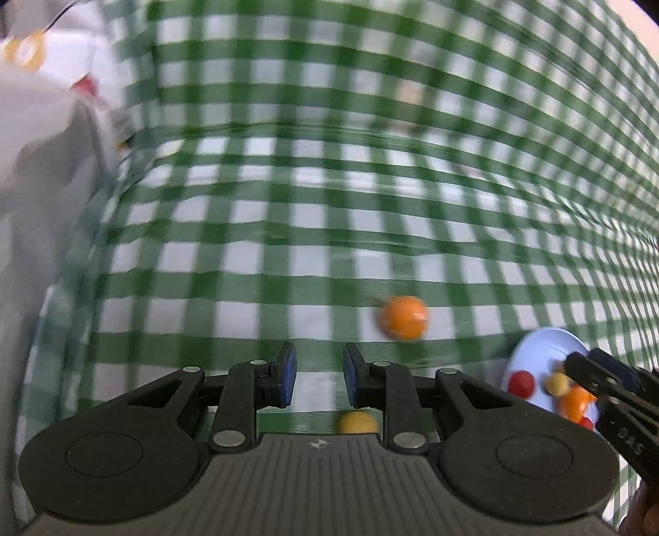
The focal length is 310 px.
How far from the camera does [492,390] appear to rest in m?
0.08

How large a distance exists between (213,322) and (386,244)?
0.601 feet

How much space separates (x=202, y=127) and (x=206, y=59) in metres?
0.09

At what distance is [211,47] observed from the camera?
0.874 feet

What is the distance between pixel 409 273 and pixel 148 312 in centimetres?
24.2

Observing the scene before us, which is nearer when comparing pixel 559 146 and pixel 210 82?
pixel 210 82

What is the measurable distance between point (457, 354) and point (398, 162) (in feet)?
0.83

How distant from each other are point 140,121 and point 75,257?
17.2 centimetres

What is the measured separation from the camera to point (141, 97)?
255mm

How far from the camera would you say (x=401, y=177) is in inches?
14.16

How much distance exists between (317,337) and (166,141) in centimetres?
32.0

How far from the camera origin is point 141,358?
203 millimetres

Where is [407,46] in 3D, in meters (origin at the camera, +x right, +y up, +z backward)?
(0.106, 0.279, -0.287)

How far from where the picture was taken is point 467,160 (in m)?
0.41

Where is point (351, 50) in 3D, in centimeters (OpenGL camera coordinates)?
(3.6, 26.8, -29.3)

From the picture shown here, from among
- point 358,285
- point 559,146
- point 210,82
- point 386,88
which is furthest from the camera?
point 559,146

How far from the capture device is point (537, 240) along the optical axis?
0.35 metres

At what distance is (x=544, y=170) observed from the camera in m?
0.42

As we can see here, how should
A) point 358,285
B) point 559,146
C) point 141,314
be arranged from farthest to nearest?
point 559,146 > point 358,285 > point 141,314

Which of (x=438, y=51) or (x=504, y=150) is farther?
(x=504, y=150)

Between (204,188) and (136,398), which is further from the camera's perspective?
(204,188)

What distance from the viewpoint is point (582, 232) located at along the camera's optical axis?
0.38 m

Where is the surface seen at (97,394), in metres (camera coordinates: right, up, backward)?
(-0.176, -0.095, -0.179)
